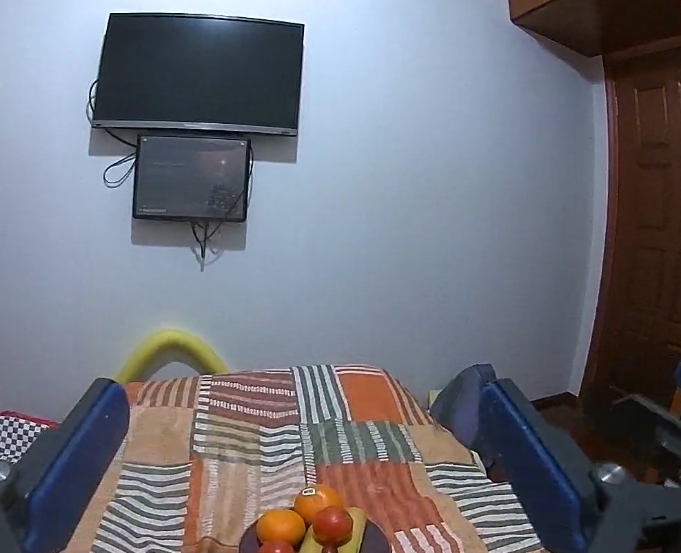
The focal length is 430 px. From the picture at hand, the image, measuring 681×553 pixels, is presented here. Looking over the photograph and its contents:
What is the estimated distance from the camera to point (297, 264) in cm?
156.6

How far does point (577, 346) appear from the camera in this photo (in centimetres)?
215.8

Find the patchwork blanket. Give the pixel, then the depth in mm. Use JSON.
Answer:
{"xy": [236, 478], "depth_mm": 616}

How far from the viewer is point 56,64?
3.774 ft

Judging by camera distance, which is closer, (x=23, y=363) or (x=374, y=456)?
(x=374, y=456)

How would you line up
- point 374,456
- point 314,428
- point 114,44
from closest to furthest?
1. point 374,456
2. point 314,428
3. point 114,44

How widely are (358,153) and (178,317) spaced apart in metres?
0.91

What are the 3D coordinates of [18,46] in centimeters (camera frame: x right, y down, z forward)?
(-119.9, -86.9, 107.6)

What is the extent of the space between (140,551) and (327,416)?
0.45m

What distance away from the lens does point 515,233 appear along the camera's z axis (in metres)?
1.87

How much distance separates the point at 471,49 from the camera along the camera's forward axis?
1.66 metres

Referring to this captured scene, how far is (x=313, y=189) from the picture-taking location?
154.0 centimetres

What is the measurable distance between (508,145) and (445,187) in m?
0.42

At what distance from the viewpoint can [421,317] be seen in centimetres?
177.1

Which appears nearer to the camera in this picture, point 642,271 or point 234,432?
point 234,432

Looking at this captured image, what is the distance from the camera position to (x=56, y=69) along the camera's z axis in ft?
3.79

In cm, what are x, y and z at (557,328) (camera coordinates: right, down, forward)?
(118.7, 29.0, 208.4)

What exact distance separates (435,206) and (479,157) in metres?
0.32
